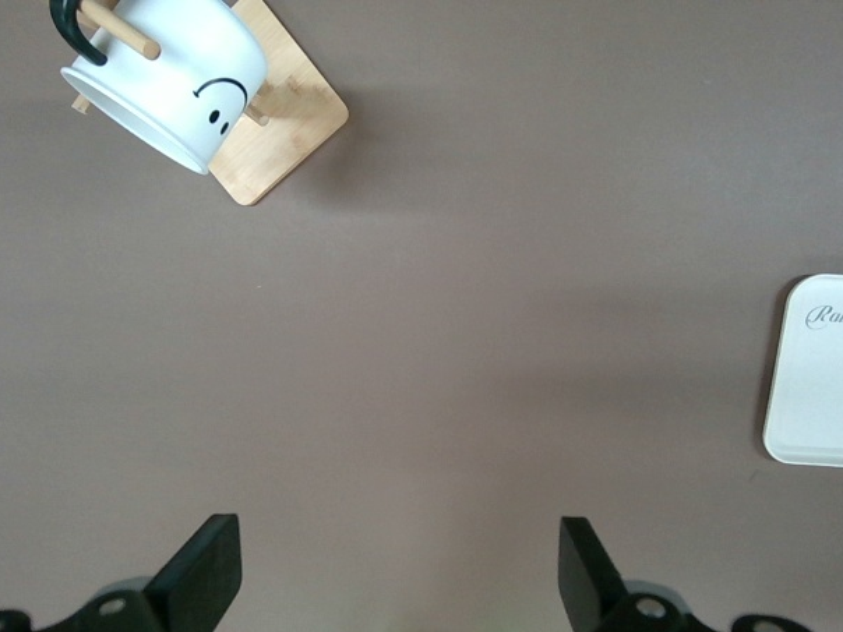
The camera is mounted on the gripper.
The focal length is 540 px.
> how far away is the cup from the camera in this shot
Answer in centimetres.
about 31.8 centimeters
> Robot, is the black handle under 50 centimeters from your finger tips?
yes
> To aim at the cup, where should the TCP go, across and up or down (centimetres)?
13.8 centimeters to the left and 19.2 centimeters up
